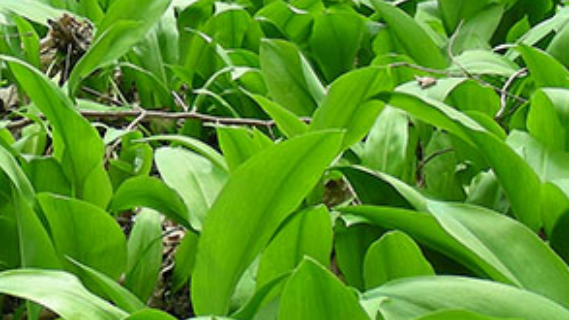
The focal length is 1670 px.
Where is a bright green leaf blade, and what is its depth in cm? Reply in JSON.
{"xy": [256, 212], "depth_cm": 103.5}
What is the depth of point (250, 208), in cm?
103.3
